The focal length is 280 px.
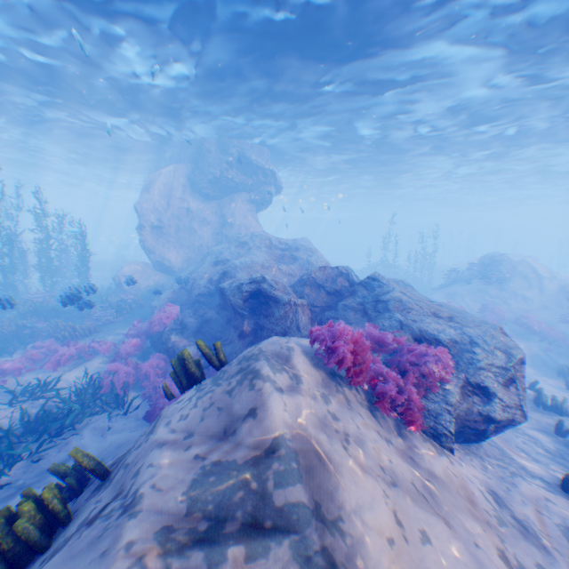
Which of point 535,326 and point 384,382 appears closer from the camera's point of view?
point 384,382

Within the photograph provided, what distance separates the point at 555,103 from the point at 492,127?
3360 millimetres

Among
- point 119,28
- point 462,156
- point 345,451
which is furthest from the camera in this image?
point 462,156

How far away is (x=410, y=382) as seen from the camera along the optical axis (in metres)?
5.29

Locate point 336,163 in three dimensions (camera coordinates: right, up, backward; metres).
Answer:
(4.98, 11.61, -27.22)

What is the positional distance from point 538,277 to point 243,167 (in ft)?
74.0

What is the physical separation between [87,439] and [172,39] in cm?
1407

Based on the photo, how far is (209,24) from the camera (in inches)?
404

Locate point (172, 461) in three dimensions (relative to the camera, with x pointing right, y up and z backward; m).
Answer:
(-1.17, -1.86, -2.98)

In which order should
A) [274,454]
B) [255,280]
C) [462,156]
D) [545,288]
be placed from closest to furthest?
1. [274,454]
2. [255,280]
3. [545,288]
4. [462,156]

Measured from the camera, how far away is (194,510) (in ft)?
7.80

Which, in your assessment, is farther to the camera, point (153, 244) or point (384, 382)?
point (153, 244)

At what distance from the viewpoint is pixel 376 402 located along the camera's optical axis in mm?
4898

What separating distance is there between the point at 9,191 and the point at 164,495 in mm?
72193

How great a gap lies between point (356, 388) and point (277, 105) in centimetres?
1639

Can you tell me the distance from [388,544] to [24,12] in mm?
17172

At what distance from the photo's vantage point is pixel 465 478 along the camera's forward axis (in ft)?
15.1

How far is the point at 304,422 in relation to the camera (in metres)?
3.30

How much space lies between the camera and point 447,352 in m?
6.61

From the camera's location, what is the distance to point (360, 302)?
9.52 metres

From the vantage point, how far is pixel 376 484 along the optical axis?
313cm

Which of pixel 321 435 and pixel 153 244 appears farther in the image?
pixel 153 244

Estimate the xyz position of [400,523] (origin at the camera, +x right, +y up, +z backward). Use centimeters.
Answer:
(115, -237, -282)
